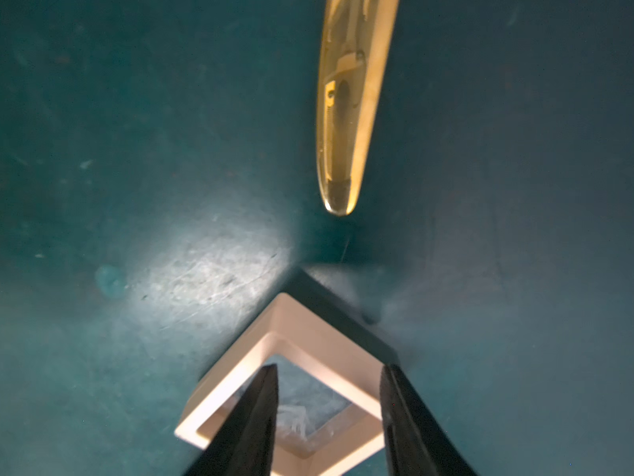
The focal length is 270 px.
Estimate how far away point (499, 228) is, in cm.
9.4
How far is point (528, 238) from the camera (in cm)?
9.5
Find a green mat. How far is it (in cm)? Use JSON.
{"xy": [58, 165], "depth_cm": 8.9}
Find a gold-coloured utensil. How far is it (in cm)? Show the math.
Location: (342, 123)
Edges: (317, 99), (376, 109)
Size in pixels = √((376 - 317)² + (109 - 99)²) = 60 px
Actual size ≈ 1.7 cm
Distance from the camera = focal length × actual size / size in pixels = 270 × 1.7 / 60 = 7.7 cm
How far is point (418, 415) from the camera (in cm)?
7.0
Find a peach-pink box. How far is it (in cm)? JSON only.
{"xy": [284, 313], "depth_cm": 9.5}
